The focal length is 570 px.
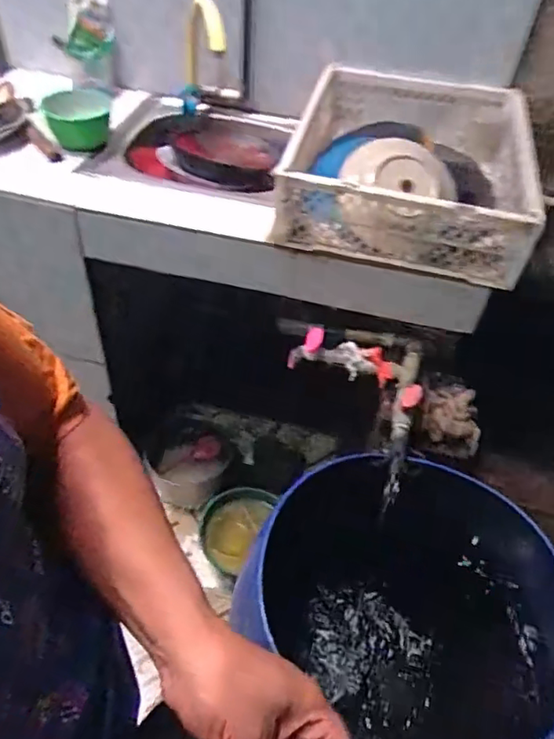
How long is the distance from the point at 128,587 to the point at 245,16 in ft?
3.84

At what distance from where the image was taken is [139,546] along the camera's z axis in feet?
1.28

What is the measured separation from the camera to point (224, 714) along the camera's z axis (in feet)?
1.08

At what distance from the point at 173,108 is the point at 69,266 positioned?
473mm

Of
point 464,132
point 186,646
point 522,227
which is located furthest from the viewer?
point 464,132

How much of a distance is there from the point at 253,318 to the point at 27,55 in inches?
32.08

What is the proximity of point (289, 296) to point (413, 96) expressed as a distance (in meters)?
0.56

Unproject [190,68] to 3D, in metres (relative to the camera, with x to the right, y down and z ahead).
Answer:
(-0.188, -0.652, 1.231)

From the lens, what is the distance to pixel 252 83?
4.183 feet

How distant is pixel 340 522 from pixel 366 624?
20.4 centimetres

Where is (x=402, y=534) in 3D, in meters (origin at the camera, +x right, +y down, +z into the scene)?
(0.238, 0.314, 1.080)

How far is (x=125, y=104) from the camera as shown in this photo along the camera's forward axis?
124.6 centimetres

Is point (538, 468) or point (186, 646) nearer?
point (186, 646)

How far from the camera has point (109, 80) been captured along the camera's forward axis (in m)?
1.28

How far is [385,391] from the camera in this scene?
39.13 inches

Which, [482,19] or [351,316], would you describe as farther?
[482,19]

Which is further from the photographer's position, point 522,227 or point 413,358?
point 413,358

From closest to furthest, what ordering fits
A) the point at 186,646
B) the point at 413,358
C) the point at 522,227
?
the point at 186,646, the point at 522,227, the point at 413,358

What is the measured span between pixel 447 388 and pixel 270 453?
2.846ft

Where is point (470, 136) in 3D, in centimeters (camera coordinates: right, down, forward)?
(40.0, -48.3, 117.6)

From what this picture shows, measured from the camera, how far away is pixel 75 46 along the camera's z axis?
117.3 centimetres

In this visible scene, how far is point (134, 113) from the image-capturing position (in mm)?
1264

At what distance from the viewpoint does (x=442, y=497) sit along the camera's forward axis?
3.440 ft
